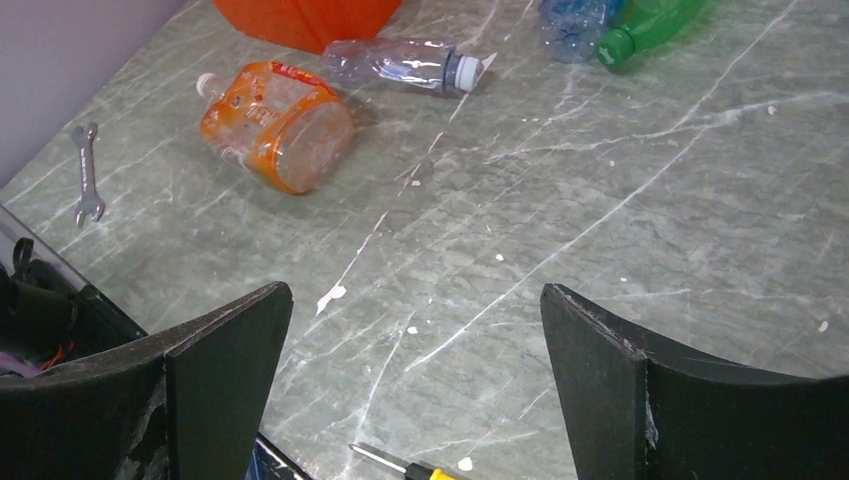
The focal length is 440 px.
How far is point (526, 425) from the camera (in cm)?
30.9
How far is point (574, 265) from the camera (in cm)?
35.0
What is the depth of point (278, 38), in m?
0.543
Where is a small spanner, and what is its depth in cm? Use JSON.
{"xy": [89, 207], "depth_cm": 50.6}
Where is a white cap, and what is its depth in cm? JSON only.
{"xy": [470, 64], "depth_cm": 41.9}
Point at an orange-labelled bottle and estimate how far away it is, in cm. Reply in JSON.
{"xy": [275, 124], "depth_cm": 40.0}
